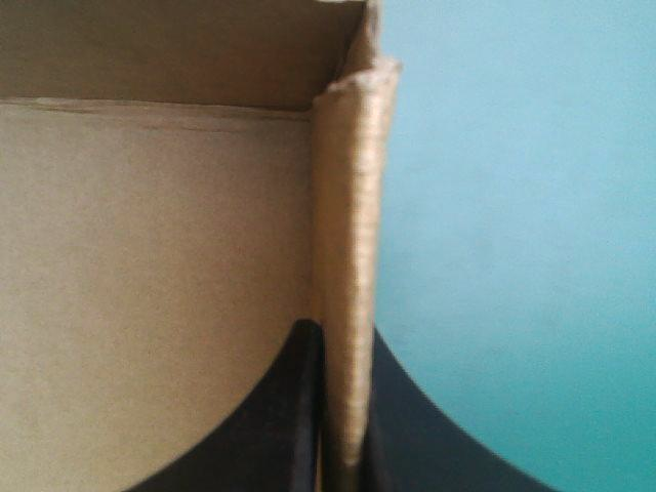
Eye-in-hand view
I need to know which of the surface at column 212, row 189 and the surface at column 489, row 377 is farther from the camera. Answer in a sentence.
It would be the surface at column 489, row 377.
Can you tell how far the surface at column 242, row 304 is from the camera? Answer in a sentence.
That's 0.175 m.
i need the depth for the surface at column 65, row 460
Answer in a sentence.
I'd estimate 0.177 m.
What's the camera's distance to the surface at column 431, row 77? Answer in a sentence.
That's 0.179 m.
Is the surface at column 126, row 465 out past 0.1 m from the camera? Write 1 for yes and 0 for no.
1
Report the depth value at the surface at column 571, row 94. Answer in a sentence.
That's 0.187 m.
